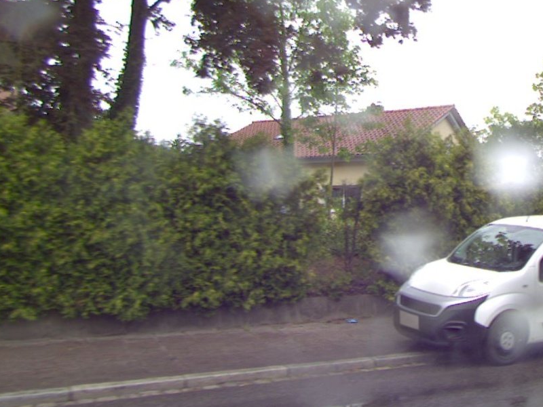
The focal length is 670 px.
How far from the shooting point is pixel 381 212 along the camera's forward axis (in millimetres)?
10438

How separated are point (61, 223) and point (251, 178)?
8.12 feet

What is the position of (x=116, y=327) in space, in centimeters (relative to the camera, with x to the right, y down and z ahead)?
(-198, 157, 926)

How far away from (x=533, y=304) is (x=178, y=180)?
4887mm

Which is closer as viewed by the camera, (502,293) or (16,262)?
(502,293)

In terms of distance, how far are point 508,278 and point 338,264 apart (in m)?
5.46

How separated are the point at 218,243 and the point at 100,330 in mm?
1841

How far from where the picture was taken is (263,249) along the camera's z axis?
382 inches

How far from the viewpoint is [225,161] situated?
31.9ft

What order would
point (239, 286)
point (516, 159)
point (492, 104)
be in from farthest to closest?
1. point (492, 104)
2. point (516, 159)
3. point (239, 286)

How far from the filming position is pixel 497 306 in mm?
7642

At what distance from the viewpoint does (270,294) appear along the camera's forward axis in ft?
32.7

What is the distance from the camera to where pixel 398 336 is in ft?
27.8

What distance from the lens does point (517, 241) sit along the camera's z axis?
9.33 metres

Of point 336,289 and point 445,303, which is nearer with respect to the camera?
point 445,303

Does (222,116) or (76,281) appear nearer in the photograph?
(76,281)

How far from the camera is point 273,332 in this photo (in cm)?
919

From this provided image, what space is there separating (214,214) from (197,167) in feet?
2.16

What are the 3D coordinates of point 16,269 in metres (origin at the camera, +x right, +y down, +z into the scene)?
(-3.02, 0.78, 8.86)

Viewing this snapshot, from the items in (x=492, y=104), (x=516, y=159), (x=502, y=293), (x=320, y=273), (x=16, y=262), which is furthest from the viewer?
(x=492, y=104)

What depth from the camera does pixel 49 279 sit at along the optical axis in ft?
29.3

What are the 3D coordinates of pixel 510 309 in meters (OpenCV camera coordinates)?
(2.78, 1.19, 7.44)

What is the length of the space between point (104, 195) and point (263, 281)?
2445 mm
